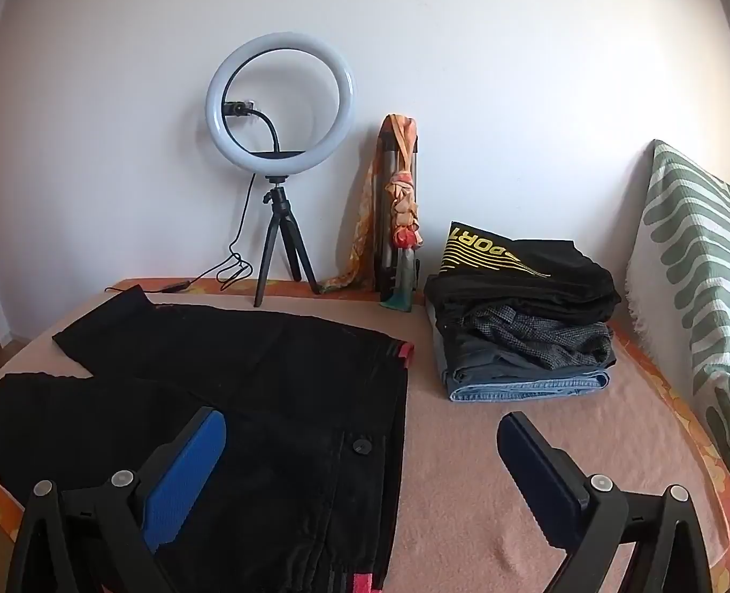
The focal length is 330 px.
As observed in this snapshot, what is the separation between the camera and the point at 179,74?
0.48 meters

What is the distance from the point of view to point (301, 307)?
0.53 metres

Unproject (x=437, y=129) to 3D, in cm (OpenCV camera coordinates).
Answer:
(12.4, -28.8, 50.3)

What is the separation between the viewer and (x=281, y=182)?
1.637 ft

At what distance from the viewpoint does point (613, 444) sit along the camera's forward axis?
0.26 m

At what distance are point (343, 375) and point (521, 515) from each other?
0.24 m

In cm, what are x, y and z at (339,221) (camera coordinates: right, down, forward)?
(-4.6, -13.7, 59.2)

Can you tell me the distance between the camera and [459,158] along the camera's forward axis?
1.706 feet

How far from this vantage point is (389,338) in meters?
0.43

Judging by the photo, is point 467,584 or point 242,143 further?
point 242,143

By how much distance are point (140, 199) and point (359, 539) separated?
2.528 ft

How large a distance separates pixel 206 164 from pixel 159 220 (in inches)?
7.08

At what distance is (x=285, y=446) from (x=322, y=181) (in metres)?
0.46

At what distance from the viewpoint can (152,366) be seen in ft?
1.17

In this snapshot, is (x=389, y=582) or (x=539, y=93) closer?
(x=389, y=582)

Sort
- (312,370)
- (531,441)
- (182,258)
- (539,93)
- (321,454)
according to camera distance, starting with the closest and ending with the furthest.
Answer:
(531,441), (321,454), (312,370), (539,93), (182,258)

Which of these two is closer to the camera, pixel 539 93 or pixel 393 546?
pixel 393 546

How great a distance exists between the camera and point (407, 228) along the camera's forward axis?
492 millimetres

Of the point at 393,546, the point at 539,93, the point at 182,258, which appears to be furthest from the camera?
the point at 182,258

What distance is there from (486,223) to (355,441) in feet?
1.49

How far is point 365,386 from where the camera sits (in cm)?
34.8

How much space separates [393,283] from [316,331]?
0.16 meters

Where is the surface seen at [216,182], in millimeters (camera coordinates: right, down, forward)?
(-294, -230, 581)
